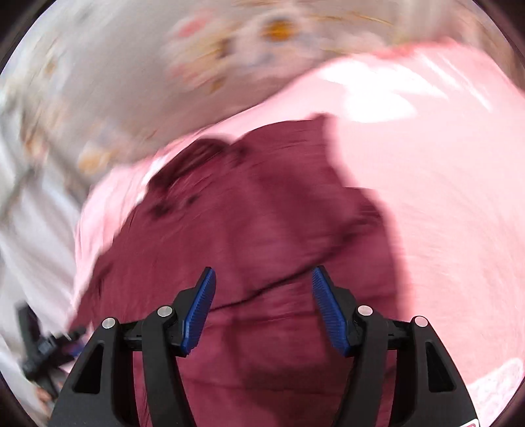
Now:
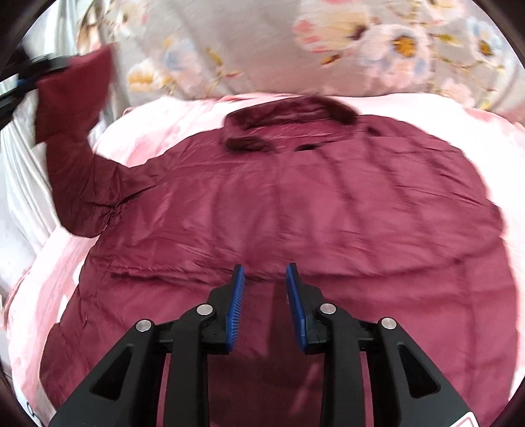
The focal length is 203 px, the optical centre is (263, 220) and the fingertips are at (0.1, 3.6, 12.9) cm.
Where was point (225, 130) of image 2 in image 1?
[147, 200]
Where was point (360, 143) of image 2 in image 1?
[229, 173]
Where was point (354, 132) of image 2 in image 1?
[224, 165]
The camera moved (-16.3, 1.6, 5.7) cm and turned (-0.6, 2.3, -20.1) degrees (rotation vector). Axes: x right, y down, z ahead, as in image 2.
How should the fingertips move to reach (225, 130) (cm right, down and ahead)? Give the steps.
Same point in image 1: (147, 200)
Lens distortion: too large to triangulate
Estimated depth ≈ 30.0 cm
Right of the camera ≈ -6.2 cm
Down from the camera ≈ -14.4 cm
Offset = (right, down, depth) - fingertips = (-6.2, -14.4, 30.0) - (0.1, 3.6, 12.9) = (-6.3, -18.0, 17.1) cm
Would closing now pinch that exact spot? no
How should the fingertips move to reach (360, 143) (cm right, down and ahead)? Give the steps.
Same point in image 1: (229, 173)
Lens distortion: too large to triangulate
Estimated depth ≈ 22.0 cm
Right of the camera ≈ 12.0 cm
Down from the camera ≈ -9.6 cm
Offset = (right, down, depth) - fingertips = (12.0, -9.6, 22.0) - (0.1, 3.6, 12.9) = (11.9, -13.2, 9.1) cm
Would closing now pinch that exact spot? no
